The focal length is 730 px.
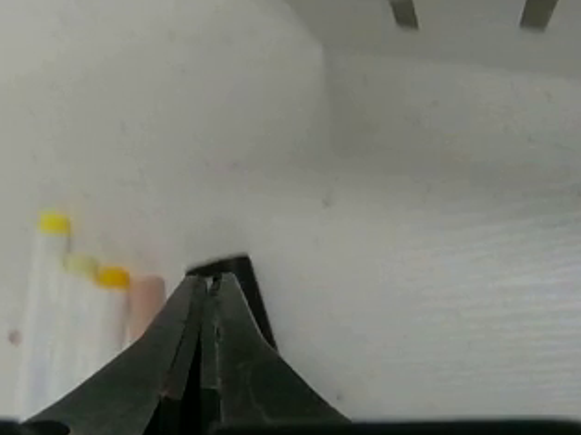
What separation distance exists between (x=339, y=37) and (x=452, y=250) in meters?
0.076

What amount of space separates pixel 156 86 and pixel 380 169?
0.086 metres

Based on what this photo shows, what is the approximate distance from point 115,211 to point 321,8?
0.111m

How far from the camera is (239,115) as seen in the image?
25.3 cm

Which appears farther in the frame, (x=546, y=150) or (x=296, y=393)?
(x=546, y=150)

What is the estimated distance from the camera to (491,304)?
0.234 meters

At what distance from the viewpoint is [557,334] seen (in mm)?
229

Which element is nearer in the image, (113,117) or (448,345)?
(448,345)

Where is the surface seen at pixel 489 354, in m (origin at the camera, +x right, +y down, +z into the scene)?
(0.062, 0.042, 0.233)

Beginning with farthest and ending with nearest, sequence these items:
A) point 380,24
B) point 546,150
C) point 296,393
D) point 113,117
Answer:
point 113,117, point 546,150, point 380,24, point 296,393

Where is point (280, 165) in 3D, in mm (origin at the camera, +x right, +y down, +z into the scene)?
(-4, -18, 250)

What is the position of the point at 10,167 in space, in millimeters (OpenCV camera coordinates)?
(-108, -19, 273)

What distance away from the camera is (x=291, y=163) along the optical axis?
24.9 centimetres

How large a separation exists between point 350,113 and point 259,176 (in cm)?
3.7

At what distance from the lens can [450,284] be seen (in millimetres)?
236

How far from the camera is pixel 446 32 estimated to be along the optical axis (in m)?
0.201

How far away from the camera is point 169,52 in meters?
0.260

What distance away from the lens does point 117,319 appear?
25.7 cm

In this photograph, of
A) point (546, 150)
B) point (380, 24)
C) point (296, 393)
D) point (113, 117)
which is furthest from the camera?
point (113, 117)

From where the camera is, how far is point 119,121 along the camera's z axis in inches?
10.37

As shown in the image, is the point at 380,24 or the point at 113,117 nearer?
the point at 380,24

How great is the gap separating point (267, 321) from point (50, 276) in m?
0.083

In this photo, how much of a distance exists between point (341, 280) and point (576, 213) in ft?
0.247
